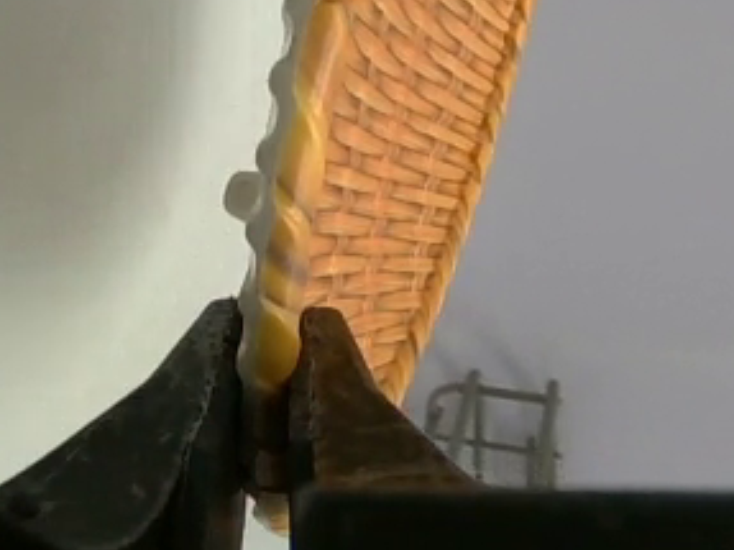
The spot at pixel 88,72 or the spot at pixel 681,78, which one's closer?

the spot at pixel 88,72

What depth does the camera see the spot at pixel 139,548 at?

about 57 millimetres

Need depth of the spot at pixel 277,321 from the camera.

about 120 millimetres

